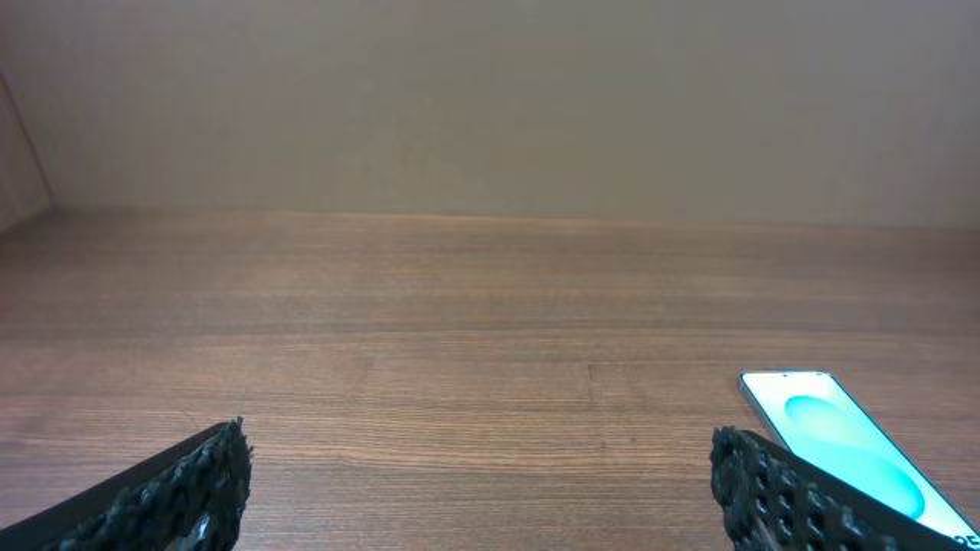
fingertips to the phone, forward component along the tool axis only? around 188 mm
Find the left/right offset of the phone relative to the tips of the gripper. right: 217 mm
